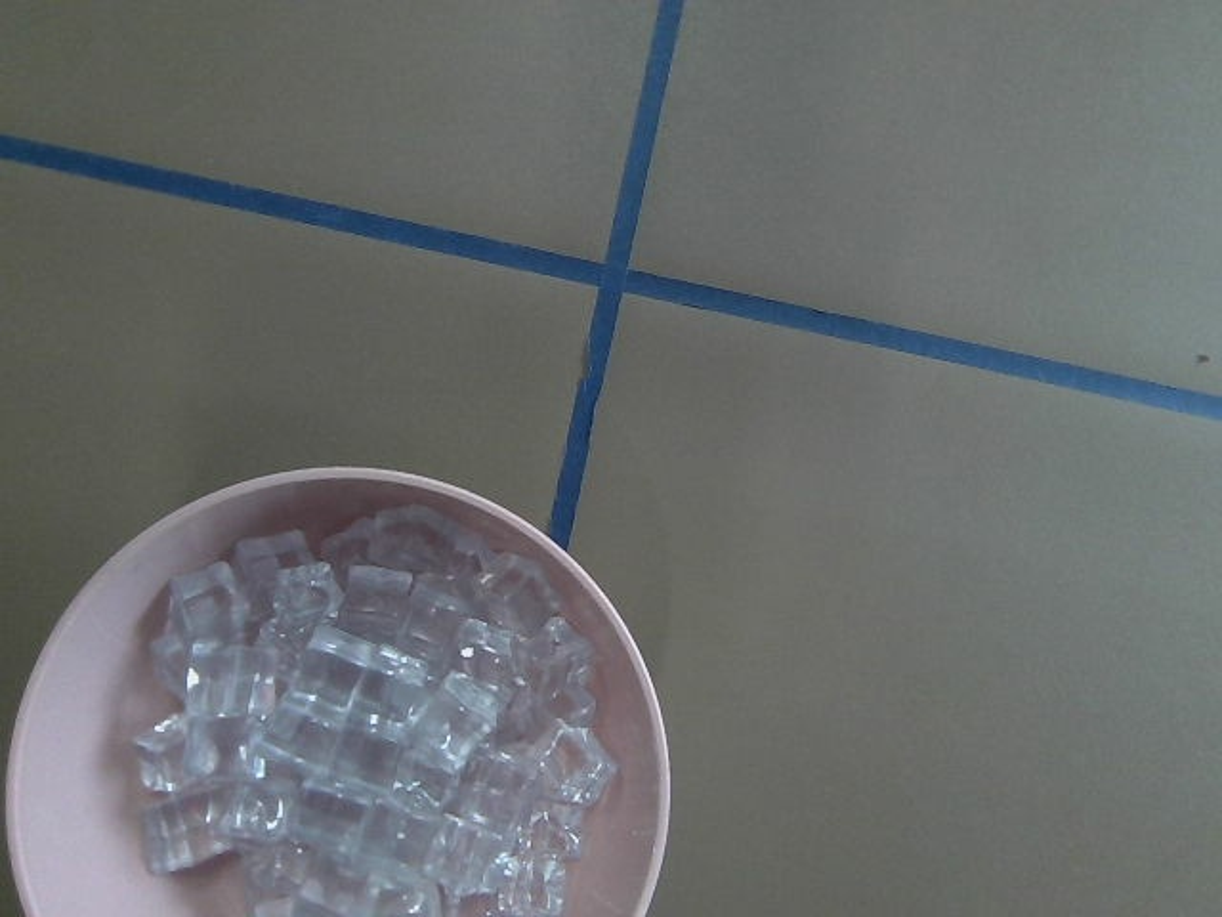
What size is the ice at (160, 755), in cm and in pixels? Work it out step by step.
Real span ≈ 2.4 cm
Edges: (160, 723), (162, 792)
Span in the image = √((162 - 160)² + (792 - 723)²) = 69 px
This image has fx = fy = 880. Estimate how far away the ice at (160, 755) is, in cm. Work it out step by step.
Depth = focal length × real span / span in the image = 880 × 2.4 / 69 = 30.6 cm
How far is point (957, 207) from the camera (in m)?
0.39
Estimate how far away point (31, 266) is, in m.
0.36
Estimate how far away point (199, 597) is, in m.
0.31
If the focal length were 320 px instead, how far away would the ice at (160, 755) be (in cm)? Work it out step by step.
Depth = focal length × real span / span in the image = 320 × 2.4 / 69 = 11.1 cm
